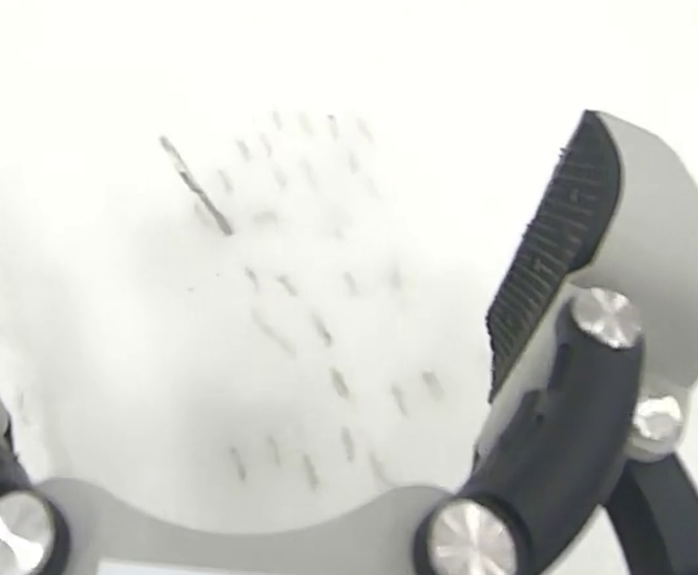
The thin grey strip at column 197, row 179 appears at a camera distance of 19.0 centimeters.
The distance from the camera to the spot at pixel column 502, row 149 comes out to 19.8 centimeters.
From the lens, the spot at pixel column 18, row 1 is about 19.8 centimeters away.
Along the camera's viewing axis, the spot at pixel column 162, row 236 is 18.7 centimeters out.
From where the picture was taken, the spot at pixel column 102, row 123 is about 19.2 centimeters away.
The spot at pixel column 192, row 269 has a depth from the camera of 18.6 centimeters.
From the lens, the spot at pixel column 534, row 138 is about 19.9 centimeters away.
